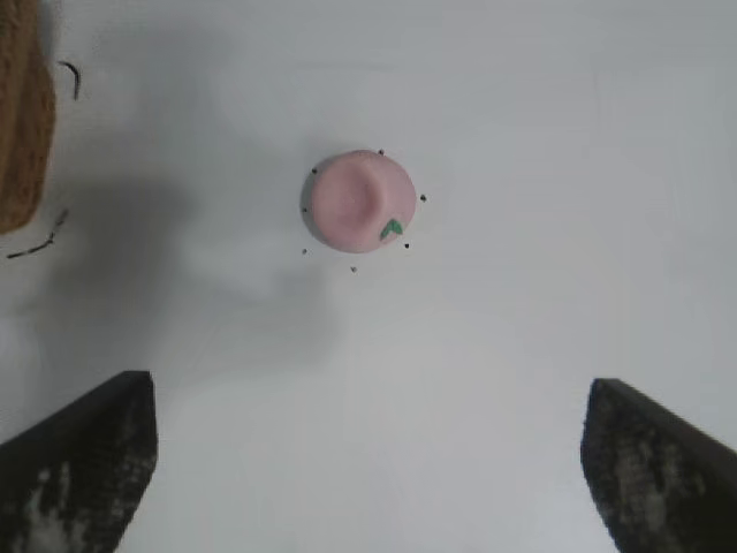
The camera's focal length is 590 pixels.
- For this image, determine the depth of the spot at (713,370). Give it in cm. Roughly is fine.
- The camera is 29 cm from the spot at (713,370).
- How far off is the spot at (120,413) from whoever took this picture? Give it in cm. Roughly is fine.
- I'd estimate 10 cm.
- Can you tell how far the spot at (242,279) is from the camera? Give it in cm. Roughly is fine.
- Its depth is about 30 cm.
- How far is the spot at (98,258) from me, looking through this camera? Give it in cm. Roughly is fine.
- It's roughly 31 cm from the lens.
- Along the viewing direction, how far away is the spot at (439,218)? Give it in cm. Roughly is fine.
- About 30 cm from the camera.
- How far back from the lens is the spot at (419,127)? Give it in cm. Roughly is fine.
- 30 cm, roughly.
